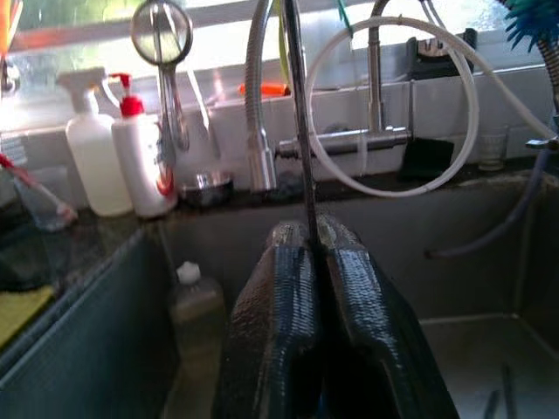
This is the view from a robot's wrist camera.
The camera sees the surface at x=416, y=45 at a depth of 50.4cm.
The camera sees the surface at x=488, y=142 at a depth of 47.2cm.
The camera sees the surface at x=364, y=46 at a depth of 45.6cm.
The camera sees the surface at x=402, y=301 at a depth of 6.3cm.
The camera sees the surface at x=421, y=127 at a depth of 50.0cm.
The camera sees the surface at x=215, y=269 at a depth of 51.2cm.
